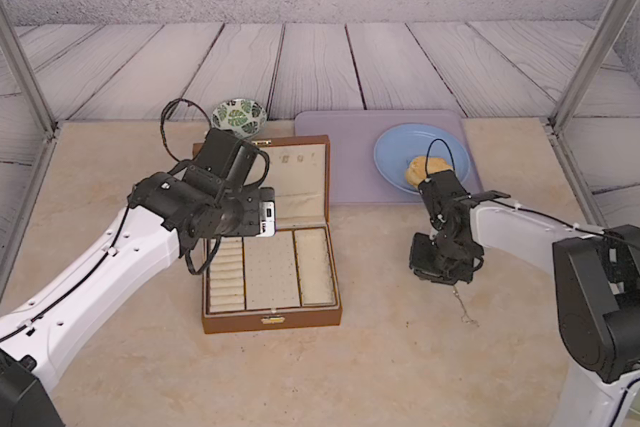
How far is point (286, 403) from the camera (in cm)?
84.1
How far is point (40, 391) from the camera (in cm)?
41.6
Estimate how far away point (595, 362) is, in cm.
51.4
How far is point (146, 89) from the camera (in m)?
1.204
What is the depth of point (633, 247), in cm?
53.2
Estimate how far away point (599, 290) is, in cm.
51.7
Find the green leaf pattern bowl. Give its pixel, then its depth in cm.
(244, 116), 121.7 cm
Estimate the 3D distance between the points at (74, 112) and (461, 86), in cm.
88.4
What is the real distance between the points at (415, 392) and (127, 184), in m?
0.677
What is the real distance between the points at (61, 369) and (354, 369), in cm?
54.7
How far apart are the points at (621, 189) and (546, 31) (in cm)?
34.4
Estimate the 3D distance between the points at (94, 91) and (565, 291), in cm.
100.5
